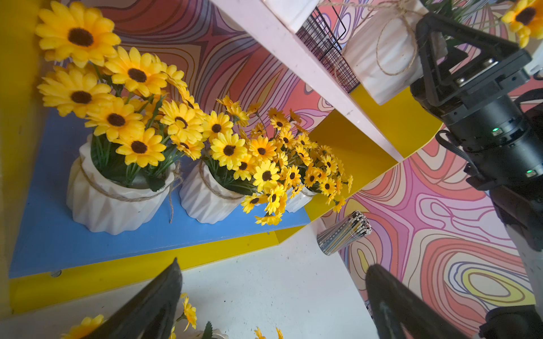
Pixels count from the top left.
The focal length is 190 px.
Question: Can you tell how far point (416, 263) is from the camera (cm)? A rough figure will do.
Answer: Depth: 68 centimeters.

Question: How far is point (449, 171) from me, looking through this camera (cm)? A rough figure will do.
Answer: Close to 65 centimeters.

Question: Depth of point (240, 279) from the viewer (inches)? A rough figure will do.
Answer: Point (240, 279) sits about 17 inches away.

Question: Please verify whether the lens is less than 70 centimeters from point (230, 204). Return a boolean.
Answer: True

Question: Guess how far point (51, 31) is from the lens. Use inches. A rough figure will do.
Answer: Roughly 4 inches from the viewpoint.

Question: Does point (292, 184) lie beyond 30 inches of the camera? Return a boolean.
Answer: False

